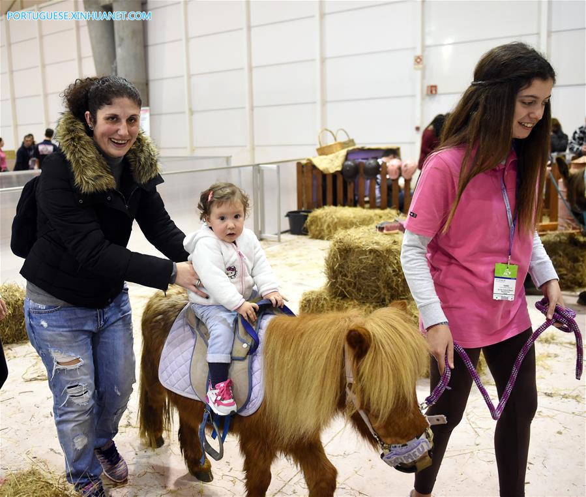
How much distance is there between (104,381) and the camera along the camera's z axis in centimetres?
183

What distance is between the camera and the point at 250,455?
1583mm

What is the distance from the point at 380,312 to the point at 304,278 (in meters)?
3.69

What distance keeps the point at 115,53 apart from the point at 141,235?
819 cm

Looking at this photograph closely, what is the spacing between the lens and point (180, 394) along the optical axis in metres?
1.71

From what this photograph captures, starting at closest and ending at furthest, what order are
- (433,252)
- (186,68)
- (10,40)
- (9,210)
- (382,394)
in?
(382,394)
(433,252)
(9,210)
(186,68)
(10,40)

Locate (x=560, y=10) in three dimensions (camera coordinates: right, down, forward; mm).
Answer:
(3714, -3311, 6922)

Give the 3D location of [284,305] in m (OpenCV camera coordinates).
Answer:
(-0.03, 0.20, 1.78)

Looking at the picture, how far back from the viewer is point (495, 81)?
52.2 inches

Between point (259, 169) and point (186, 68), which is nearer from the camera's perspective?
point (259, 169)

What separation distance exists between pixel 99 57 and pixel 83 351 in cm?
1139

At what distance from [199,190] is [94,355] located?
4.02 metres

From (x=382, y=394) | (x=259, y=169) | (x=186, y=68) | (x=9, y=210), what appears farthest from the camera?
(x=186, y=68)

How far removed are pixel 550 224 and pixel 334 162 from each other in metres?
3.42

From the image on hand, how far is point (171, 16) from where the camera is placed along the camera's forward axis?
11.1 m

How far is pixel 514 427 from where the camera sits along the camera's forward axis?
4.98 ft

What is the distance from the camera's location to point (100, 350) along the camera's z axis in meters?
1.80

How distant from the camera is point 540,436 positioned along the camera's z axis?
2.32 m

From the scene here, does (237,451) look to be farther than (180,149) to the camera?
No

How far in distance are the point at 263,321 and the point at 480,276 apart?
698mm

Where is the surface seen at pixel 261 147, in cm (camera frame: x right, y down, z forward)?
(-67, -213, 1047)

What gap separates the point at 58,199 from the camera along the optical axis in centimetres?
151

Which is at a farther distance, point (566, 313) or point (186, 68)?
point (186, 68)
